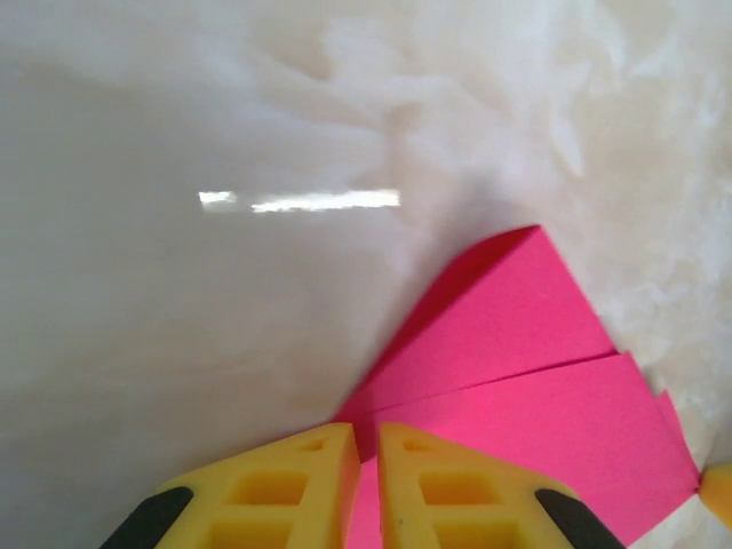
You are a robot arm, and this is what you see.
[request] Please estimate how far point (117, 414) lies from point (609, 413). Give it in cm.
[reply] about 13.4 cm
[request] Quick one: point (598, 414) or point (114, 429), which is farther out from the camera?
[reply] point (598, 414)
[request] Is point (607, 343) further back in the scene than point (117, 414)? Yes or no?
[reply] yes
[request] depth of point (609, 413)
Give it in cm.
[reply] about 13.6 cm
